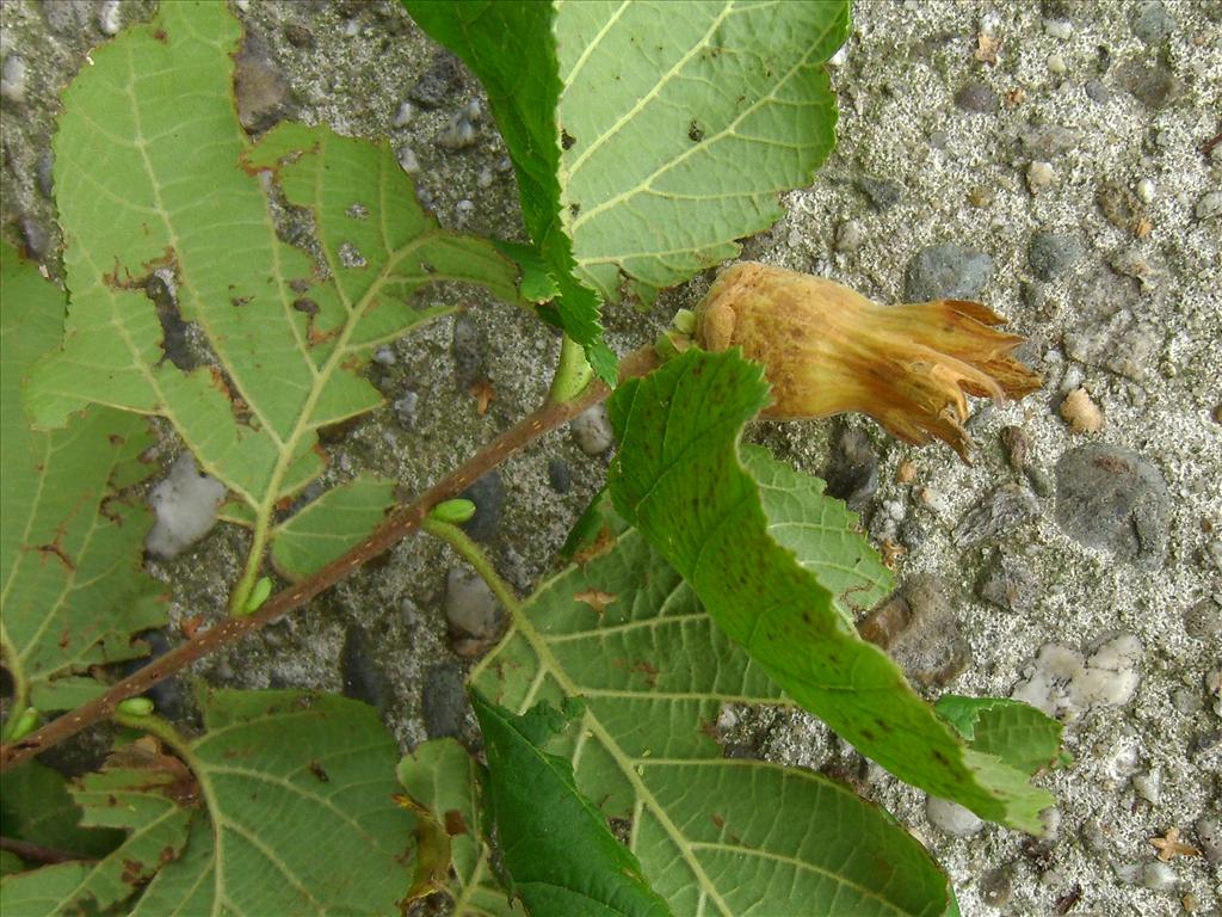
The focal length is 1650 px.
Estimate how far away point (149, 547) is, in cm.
26.2
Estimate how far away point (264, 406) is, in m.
0.24
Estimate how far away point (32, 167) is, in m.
0.27
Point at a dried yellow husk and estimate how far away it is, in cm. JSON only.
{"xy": [864, 352], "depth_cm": 21.7}
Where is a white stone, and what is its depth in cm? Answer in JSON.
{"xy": [1081, 677], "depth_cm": 24.1}
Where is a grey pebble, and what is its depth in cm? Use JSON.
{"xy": [1114, 503], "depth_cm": 24.1}
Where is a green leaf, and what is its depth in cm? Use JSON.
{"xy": [776, 584], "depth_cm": 18.5}
